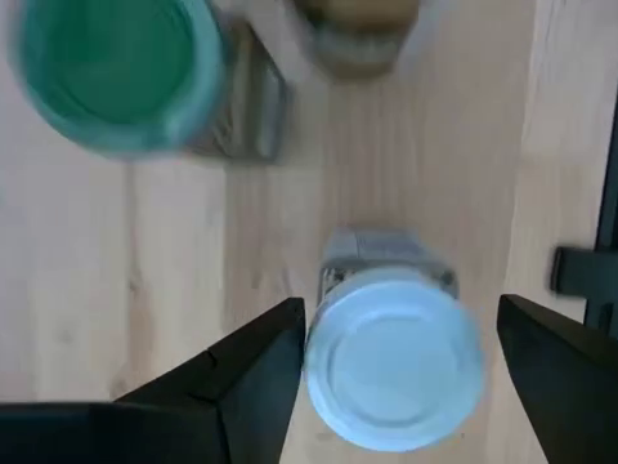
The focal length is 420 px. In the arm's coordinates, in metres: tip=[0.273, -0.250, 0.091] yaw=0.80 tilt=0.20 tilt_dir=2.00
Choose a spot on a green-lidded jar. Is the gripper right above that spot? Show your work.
Green-lidded jar: pixel (119, 65)
Going straight down, the gripper lands at: (398, 308)
Error right in the picture ≈ -0.064 m
Error up in the picture ≈ 0.059 m
Picture right, in the arm's axes = (cos(yaw), sin(yaw)) = (cos(0.80), sin(0.80)) = (0.697, 0.717)
Picture up, in the arm's axes = (-sin(yaw), cos(yaw)) = (-0.717, 0.697)
Move = error right × picture right + error up × picture up = -0.064 × (0.697, 0.717) + 0.059 × (-0.717, 0.697) = (-0.087, -0.005) m
Goal = tip + move = (0.273, -0.250) + (-0.087, -0.005) = (0.186, -0.255) m
Distance to move = √((-0.087)² + (-0.005)²) = 0.087 m
Lined up (within 0.02 m)? 0.087 ≥ 0.02, so no
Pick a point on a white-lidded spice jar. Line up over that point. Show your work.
White-lidded spice jar: pixel (393, 364)
Going straight down, the gripper lands at: (398, 308)
Error right in the picture ≈ -0.003 m
Error up in the picture ≈ -0.011 m
Picture right, in the arm's axes = (cos(yaw), sin(yaw)) = (cos(0.80), sin(0.80)) = (0.697, 0.717)
Picture up, in the arm's axes = (-sin(yaw), cos(yaw)) = (-0.717, 0.697)
Move = error right × picture right + error up × picture up = -0.003 × (0.697, 0.717) + (-0.011) × (-0.717, 0.697) = (0.006, -0.010) m
Goal = tip + move = (0.273, -0.250) + (0.006, -0.010) = (0.279, -0.260) m
Distance to move = √(0.006² + (-0.010)²) = 0.012 m
Lined up before the move (within 0.02 m)? 0.012 < 0.02, so yes
